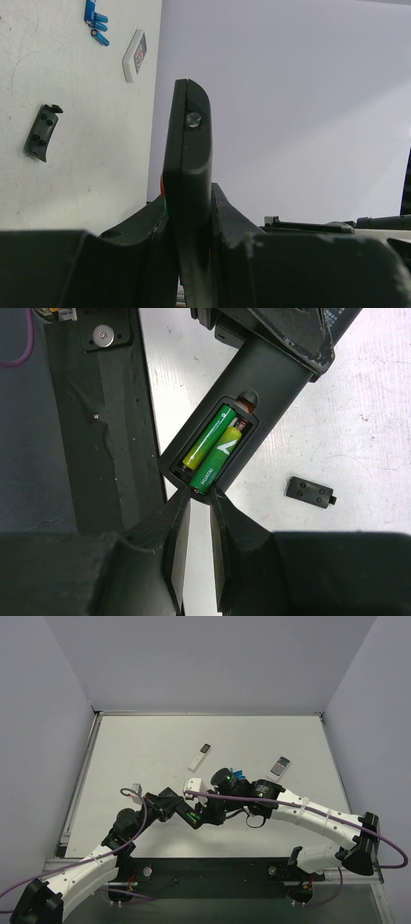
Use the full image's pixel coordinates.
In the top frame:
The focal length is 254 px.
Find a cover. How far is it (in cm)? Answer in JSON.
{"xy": [41, 132], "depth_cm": 25.7}
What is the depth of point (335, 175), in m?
0.838
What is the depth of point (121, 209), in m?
0.557
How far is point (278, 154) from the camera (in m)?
0.835
